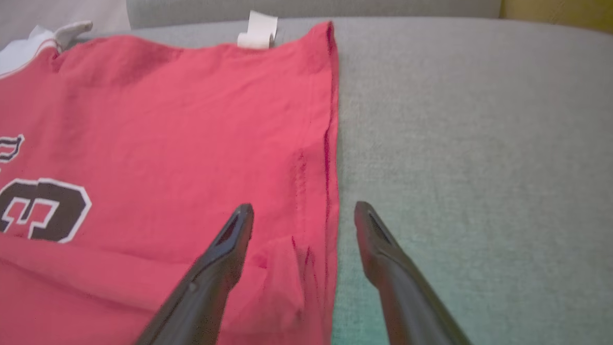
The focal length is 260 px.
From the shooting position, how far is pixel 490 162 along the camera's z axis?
0.17 metres

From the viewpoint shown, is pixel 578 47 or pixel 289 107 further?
pixel 578 47

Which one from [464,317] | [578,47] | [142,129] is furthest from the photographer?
[578,47]

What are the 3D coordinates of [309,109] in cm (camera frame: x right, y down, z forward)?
(0.2, -4.4, 18.4)

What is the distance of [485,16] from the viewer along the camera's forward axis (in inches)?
14.29

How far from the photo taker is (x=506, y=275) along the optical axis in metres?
0.14

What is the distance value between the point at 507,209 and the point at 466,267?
47mm

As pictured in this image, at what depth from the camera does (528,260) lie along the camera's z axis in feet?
0.46

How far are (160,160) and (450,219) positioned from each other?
0.19 m

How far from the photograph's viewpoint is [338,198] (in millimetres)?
152

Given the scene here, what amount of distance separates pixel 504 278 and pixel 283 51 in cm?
21.8

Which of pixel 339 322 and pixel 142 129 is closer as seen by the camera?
pixel 339 322

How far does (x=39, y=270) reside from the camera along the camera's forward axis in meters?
0.13

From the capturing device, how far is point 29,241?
14.0cm

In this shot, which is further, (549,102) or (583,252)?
(549,102)

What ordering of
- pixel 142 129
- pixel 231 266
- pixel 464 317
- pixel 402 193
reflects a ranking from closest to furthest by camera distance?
1. pixel 231 266
2. pixel 464 317
3. pixel 402 193
4. pixel 142 129

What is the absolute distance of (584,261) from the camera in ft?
0.45

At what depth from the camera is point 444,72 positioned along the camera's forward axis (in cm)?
22.0

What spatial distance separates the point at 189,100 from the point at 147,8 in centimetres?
30.5

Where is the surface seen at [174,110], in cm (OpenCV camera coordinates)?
(-9.9, -4.6, 19.2)

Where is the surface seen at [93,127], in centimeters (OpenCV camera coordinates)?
(-15.9, -3.4, 18.6)

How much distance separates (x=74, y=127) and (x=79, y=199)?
0.06 meters

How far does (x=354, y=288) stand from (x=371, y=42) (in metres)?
0.21
